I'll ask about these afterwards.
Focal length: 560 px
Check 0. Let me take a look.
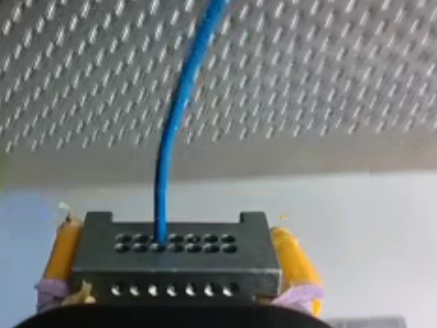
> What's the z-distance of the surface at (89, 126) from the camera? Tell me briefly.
It's roughly 40.6 centimeters from the lens.
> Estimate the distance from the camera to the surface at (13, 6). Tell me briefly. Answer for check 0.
About 31.3 centimeters from the camera.
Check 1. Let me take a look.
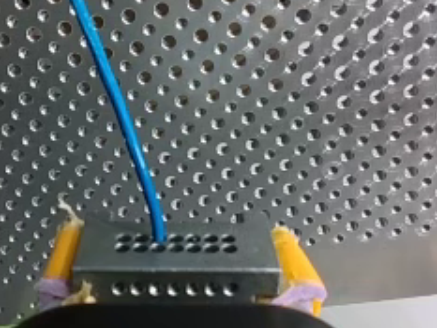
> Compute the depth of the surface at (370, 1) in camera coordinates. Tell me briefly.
I'd estimate 32.3 centimeters.
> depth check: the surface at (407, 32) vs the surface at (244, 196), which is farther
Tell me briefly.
My answer is the surface at (244, 196).
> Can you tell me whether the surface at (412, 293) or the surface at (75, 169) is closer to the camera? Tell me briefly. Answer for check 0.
The surface at (75, 169), by the look of it.
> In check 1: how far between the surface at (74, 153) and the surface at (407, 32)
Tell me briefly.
The distance is about 22.1 centimeters.
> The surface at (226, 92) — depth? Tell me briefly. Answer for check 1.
35.5 centimeters or so.
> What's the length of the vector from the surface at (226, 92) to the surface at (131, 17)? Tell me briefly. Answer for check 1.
I get 7.4 centimeters.
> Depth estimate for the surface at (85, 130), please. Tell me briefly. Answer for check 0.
Its depth is about 40.8 centimeters.
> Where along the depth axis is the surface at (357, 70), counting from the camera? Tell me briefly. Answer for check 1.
Roughly 34.1 centimeters.
